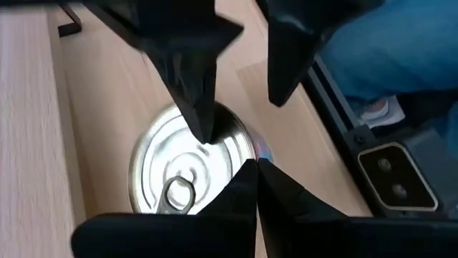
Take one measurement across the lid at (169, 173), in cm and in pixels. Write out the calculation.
Real span ~ 7.8 cm
Edges: (133, 209), (231, 112)
Span in the image = sqrt((231 - 133)**2 + (209 - 112)**2) = 138 px
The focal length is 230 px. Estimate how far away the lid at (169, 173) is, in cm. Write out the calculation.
Depth = focal length * real span / span in the image = 230 * 7.8 / 138 = 13.0 cm
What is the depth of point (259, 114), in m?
0.194
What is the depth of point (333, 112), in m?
0.191
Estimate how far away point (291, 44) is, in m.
0.142
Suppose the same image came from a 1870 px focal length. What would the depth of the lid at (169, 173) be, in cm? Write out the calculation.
Depth = focal length * real span / span in the image = 1870 * 7.8 / 138 = 105.7 cm
